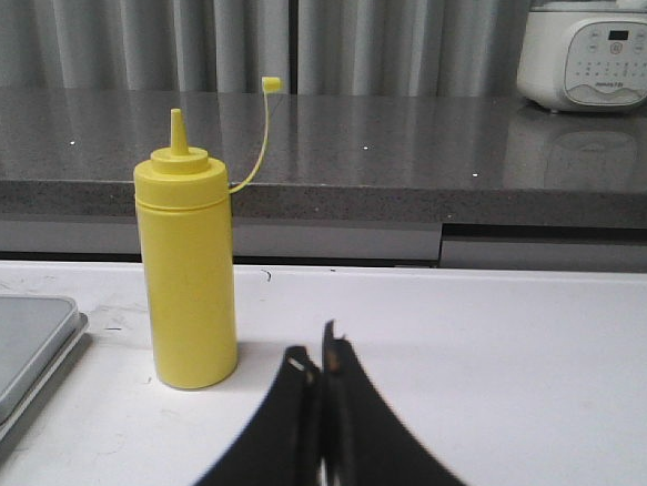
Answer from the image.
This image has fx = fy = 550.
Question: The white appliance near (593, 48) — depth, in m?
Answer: Roughly 0.877 meters from the viewpoint.

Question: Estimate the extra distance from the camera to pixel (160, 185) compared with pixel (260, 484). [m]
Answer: Just about 0.278 meters.

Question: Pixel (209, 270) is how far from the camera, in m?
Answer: Estimated at 0.374 meters.

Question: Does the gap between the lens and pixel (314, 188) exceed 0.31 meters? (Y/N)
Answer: Y

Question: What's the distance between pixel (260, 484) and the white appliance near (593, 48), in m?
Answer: Somewhere around 0.978 meters.

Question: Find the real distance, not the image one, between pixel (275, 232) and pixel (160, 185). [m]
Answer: It's about 0.258 meters.

